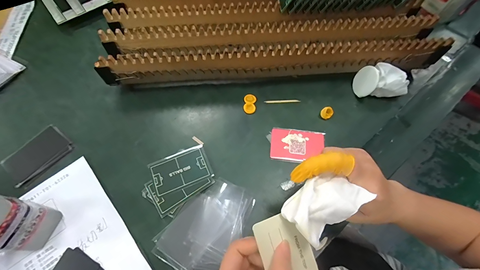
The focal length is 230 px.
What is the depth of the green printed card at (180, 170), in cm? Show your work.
Edges: (152, 181), (207, 159)
True size across the line of sight ≈ 9.1 cm
Size in pixels = √((207 - 152)² + (181 - 159)²) = 59 px
Distance = focal length · true size / size in pixels = 230 · 9.1 / 59 = 35.5 cm
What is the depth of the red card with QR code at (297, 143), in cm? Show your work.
Edges: (270, 140), (324, 147)
True size across the line of sight ≈ 9.0 cm
Size in pixels = √((324 - 270)² + (147 - 140)²) = 54 px
Distance = focal length · true size / size in pixels = 230 · 9.0 / 54 = 38.3 cm
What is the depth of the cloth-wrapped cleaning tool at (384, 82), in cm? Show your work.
Edges: (352, 81), (409, 81)
True size across the line of sight ≈ 10.1 cm
Size in pixels = 409 - 352 = 57 px
Distance = focal length · true size / size in pixels = 230 · 10.1 / 57 = 40.8 cm
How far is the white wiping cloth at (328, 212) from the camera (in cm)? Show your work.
Edges: (316, 250), (374, 193)
True size across the line of sight ≈ 7.8 cm
Size in pixels = √((374 - 316)² + (250 - 193)²) = 81 px
Distance = focal length · true size / size in pixels = 230 · 7.8 / 81 = 22.1 cm
